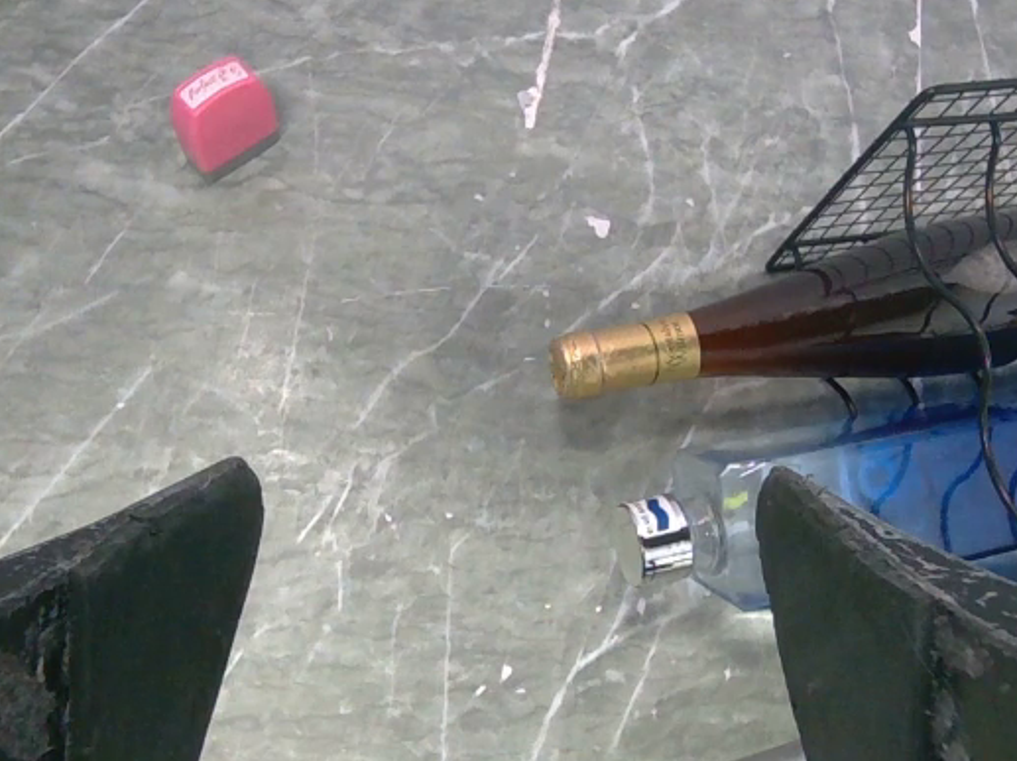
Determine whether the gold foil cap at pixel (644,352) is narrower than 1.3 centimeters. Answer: No
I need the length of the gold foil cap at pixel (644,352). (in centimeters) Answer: About 6.4 centimeters.
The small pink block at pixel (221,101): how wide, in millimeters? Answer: Close to 45 millimeters.
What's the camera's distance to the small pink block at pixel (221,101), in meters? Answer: The small pink block at pixel (221,101) sits about 0.368 meters away.
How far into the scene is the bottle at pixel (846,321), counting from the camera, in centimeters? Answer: Maybe 37.4 centimeters.
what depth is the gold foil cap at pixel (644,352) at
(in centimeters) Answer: I'd say 36.4 centimeters.
